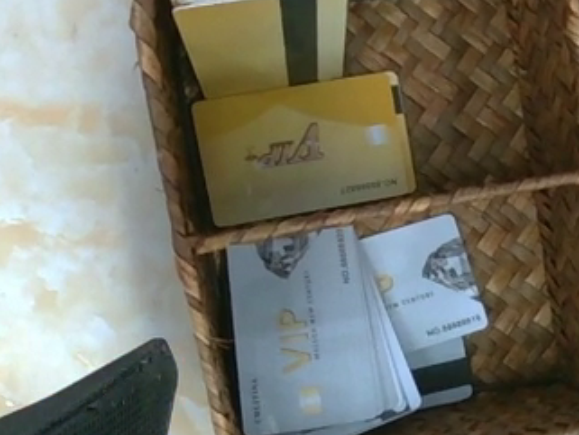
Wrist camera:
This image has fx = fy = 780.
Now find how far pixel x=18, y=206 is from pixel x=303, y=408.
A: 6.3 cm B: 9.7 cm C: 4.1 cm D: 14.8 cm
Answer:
D
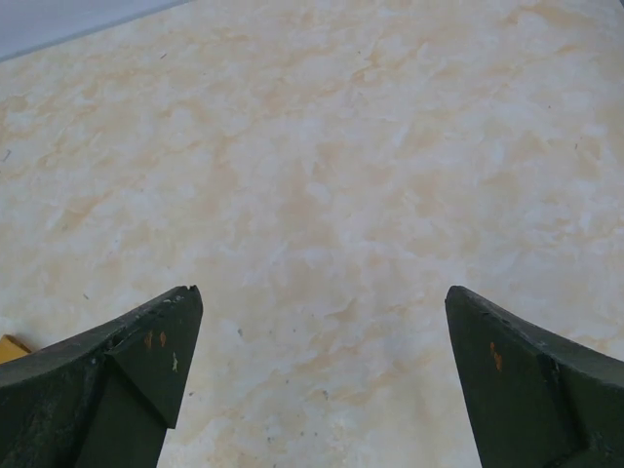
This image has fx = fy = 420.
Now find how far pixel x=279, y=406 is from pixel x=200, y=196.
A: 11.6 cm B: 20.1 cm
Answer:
B
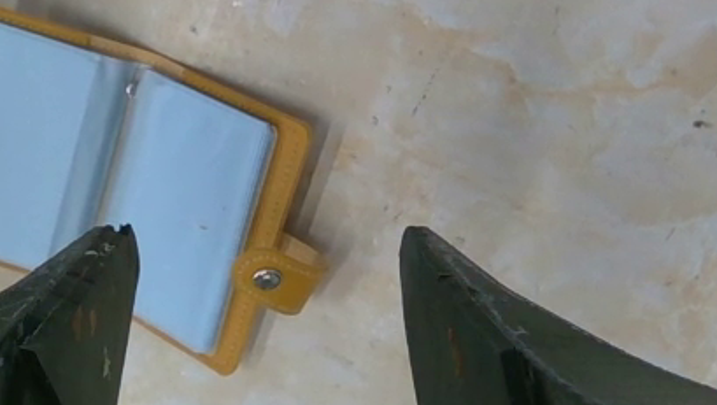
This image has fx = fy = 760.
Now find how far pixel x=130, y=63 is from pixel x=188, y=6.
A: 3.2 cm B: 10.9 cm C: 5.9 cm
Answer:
A
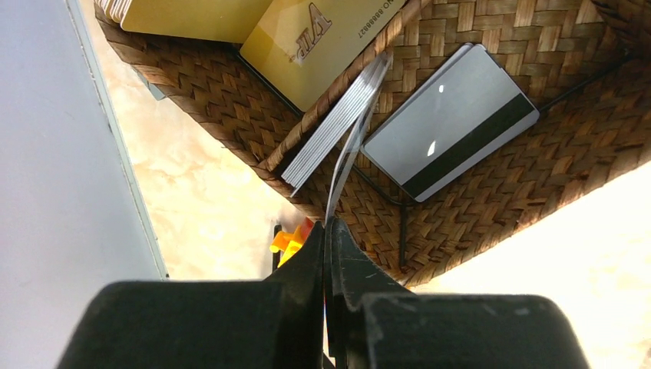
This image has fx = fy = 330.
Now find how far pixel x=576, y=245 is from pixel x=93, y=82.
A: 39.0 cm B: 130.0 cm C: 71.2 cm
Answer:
A
